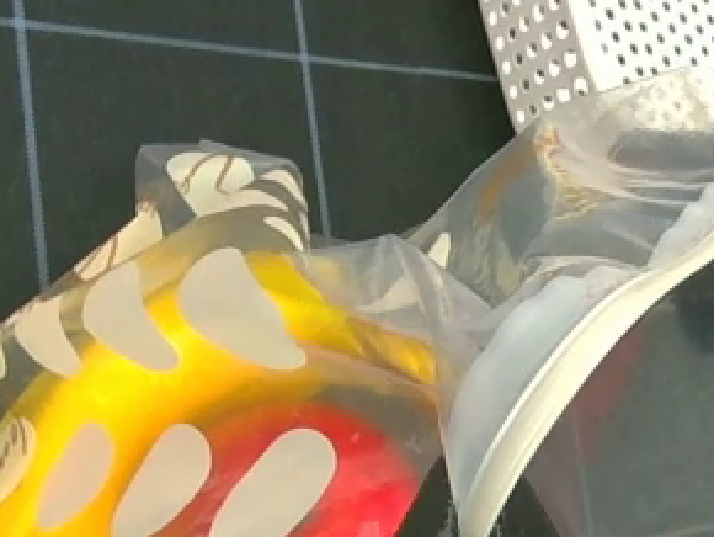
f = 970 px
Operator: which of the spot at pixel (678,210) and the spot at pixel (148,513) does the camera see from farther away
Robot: The spot at pixel (148,513).
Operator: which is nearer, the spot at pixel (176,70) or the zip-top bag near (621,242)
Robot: The zip-top bag near (621,242).
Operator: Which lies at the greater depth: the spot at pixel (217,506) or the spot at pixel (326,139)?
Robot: The spot at pixel (326,139).
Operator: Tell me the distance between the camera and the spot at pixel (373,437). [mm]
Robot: 263 mm.
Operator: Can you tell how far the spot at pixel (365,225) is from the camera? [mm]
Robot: 395 mm.
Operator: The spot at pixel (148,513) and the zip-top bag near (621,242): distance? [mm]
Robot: 154 mm.
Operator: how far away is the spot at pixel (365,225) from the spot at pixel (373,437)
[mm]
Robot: 146 mm.
